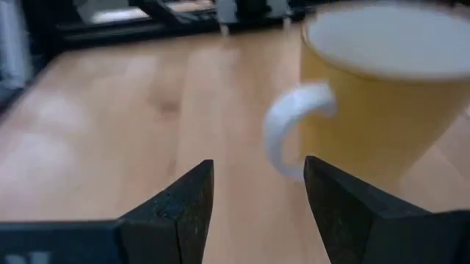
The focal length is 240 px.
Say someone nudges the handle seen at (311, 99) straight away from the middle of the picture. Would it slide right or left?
Right
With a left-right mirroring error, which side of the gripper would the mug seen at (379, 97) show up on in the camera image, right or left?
Left
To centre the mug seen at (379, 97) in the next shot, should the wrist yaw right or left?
Right
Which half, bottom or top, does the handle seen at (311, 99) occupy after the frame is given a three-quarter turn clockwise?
Top
